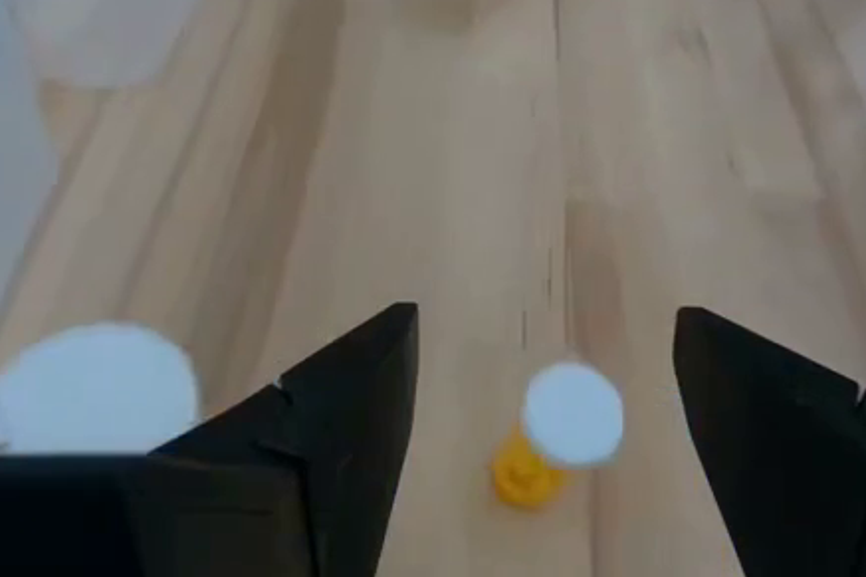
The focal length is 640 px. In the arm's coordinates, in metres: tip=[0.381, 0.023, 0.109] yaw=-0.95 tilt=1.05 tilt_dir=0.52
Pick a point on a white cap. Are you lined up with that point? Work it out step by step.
White cap: at (571, 411)
Going straight down, the gripper lands at: (472, 533)
Error right in the picture ≈ 0.018 m
Error up in the picture ≈ 0.014 m
Picture right, in the arm's axes = (cos(yaw), sin(yaw)) = (cos(-0.95), sin(-0.95)) = (0.582, -0.813)
Picture up, in the arm's axes = (-sin(yaw), cos(yaw)) = (0.813, 0.582)
Move = error right · picture right + error up · picture up = 0.018 · (0.582, -0.813) + 0.014 · (0.813, 0.582) = (0.022, -0.006) m
Target = tip + move = (0.381, 0.023) + (0.022, -0.006) = (0.403, 0.017) m
Distance to move = √(0.022² + (-0.006)²) = 0.023 m
Lined up (within 0.02 m)? 0.023 ≥ 0.02, so no
